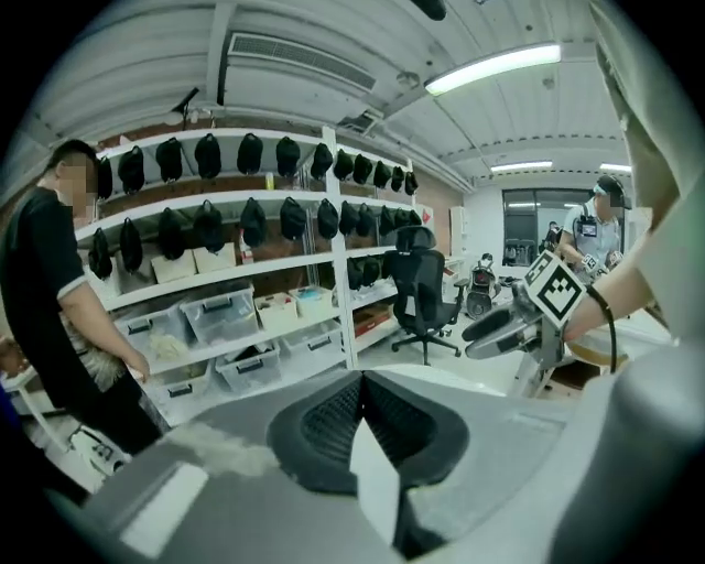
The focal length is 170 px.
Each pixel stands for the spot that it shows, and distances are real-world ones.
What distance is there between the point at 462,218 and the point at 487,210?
1140 millimetres

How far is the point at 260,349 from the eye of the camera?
3.507 ft

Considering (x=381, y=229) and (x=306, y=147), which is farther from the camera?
(x=381, y=229)

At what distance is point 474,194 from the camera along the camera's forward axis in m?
3.553

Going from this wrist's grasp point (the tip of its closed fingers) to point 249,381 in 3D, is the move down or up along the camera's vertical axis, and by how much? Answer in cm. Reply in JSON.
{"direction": "down", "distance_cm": 58.6}

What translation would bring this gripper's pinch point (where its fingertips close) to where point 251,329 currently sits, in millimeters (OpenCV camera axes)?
(-654, 211, 798)

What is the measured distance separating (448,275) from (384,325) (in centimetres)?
141.1

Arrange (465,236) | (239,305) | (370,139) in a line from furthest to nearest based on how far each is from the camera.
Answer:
(465,236) → (370,139) → (239,305)

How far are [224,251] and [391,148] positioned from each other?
235.6 centimetres

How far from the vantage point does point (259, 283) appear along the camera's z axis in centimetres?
142.7

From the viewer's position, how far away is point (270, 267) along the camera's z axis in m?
0.917

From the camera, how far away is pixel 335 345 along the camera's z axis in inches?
48.31

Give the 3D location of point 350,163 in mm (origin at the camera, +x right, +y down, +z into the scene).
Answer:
(-45, -891, 1041)

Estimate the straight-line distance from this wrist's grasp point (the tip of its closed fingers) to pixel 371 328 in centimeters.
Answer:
166.7

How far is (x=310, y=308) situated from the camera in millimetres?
1122

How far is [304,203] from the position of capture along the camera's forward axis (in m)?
1.028

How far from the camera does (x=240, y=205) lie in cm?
81.7

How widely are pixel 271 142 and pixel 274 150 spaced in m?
0.091

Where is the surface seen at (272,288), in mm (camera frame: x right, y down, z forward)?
(-816, 12, 1511)

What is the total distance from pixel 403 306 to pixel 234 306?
1.222m

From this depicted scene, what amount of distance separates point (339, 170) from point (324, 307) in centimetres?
100.1

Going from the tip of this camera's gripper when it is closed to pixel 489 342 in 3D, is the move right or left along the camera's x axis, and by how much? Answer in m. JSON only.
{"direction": "right", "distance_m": 0.187}

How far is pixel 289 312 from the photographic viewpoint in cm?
103.7

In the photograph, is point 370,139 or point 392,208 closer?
point 392,208

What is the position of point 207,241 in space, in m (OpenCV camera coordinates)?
(-0.744, -0.225, 0.652)

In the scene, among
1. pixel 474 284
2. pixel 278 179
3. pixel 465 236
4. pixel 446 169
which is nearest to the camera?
pixel 278 179

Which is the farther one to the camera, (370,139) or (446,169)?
(446,169)
